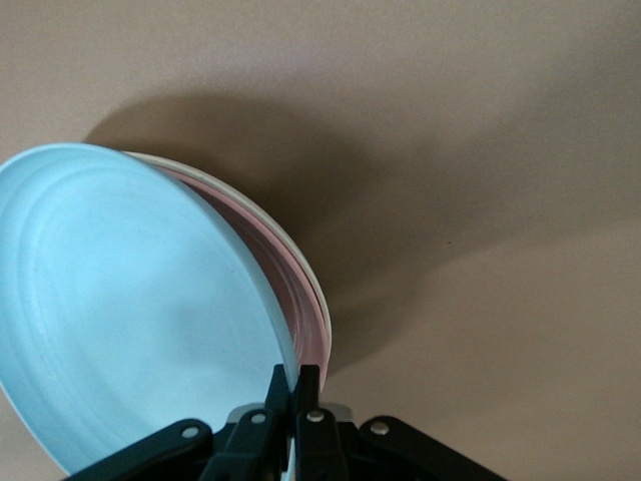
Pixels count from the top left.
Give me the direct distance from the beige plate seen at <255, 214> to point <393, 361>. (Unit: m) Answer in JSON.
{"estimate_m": 0.137}

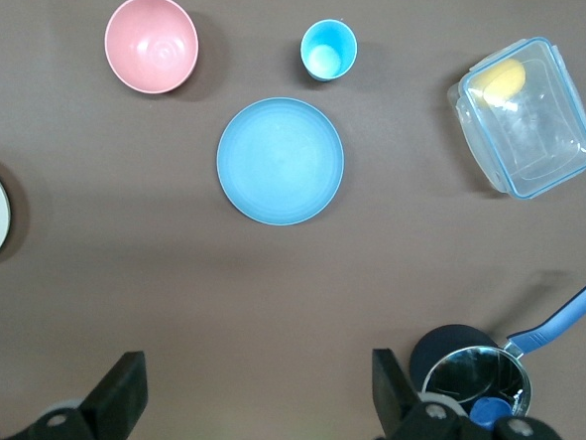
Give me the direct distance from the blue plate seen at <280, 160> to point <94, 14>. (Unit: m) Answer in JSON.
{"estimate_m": 0.367}

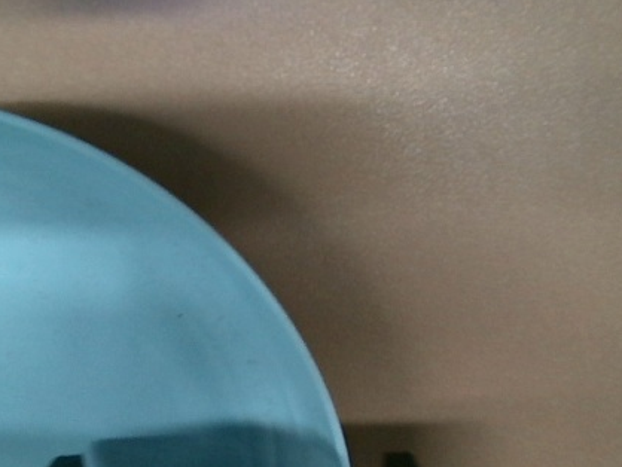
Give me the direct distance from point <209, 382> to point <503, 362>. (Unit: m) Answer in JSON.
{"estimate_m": 0.076}

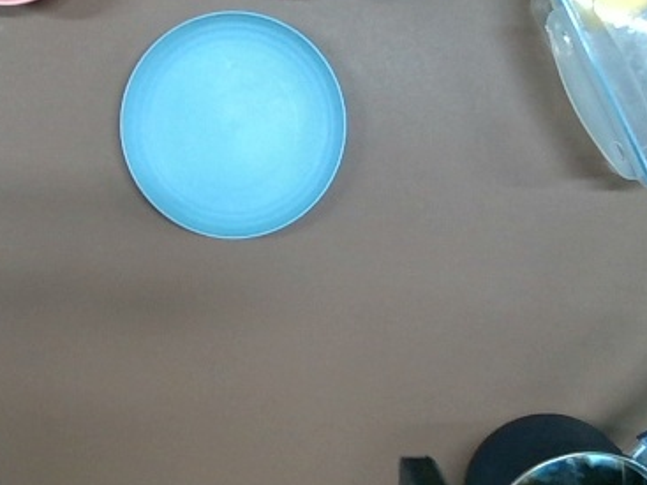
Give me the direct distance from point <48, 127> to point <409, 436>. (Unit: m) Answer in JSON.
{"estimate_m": 0.452}

